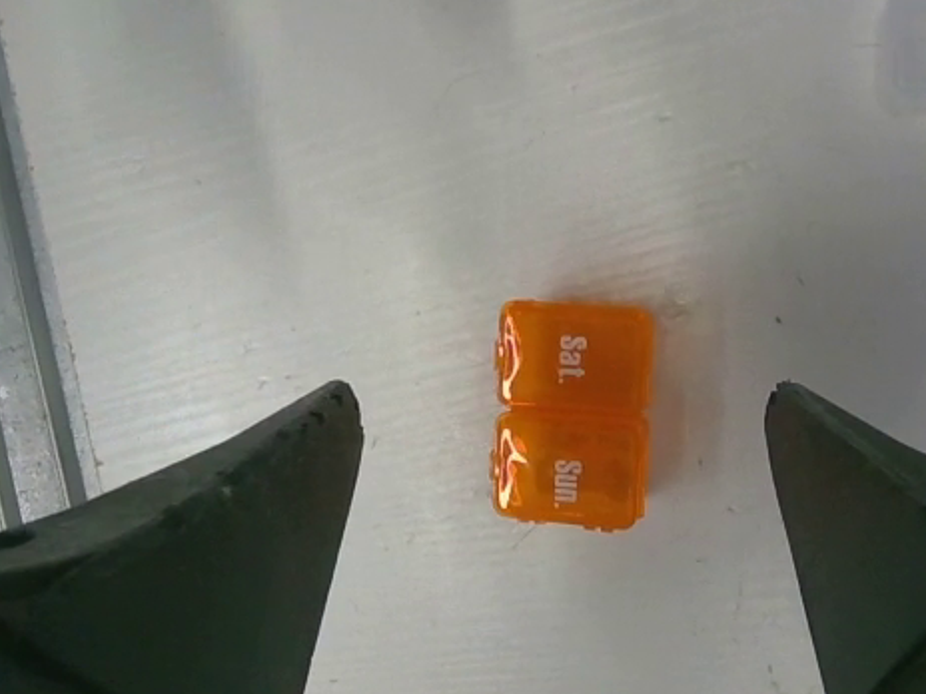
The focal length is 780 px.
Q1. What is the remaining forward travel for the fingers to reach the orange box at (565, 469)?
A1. 1.3 cm

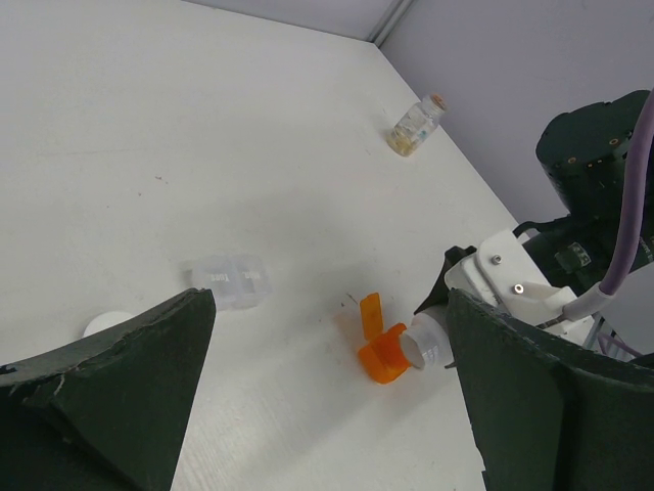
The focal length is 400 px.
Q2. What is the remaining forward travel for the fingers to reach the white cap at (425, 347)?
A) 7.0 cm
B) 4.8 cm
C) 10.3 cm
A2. A)

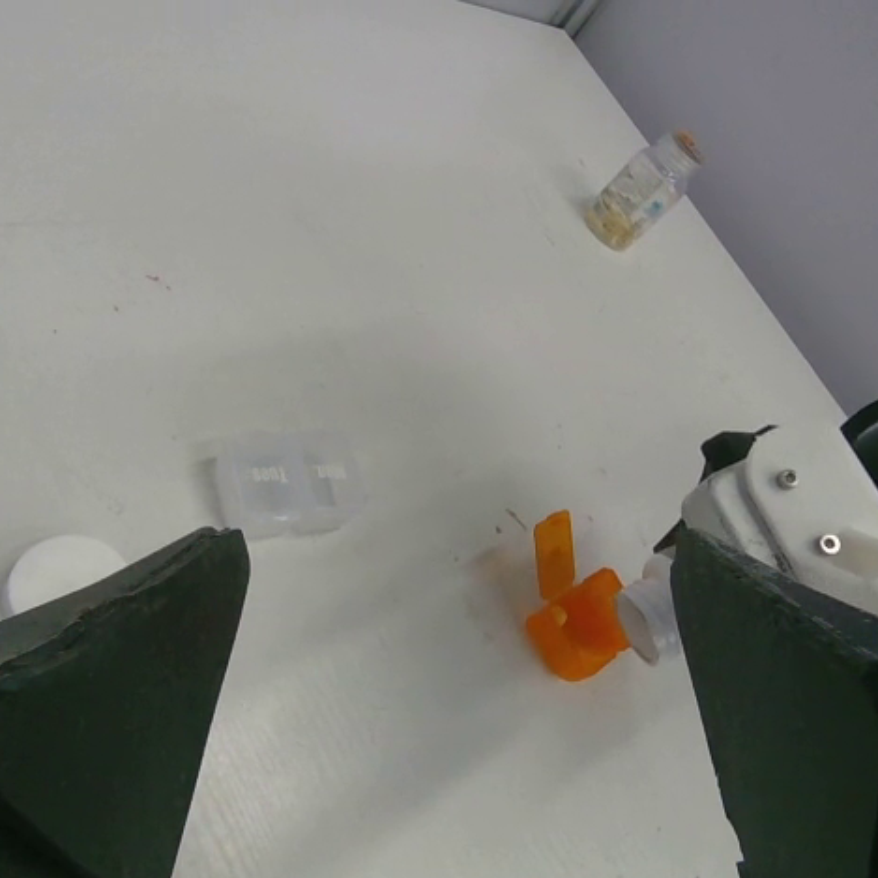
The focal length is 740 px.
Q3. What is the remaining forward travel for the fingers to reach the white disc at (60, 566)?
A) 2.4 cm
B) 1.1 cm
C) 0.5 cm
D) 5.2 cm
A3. D)

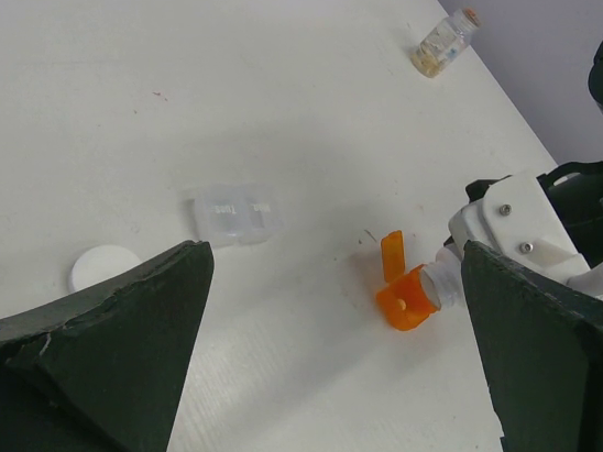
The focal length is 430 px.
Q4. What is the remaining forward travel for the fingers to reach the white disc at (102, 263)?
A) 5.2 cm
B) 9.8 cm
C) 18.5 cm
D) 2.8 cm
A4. A)

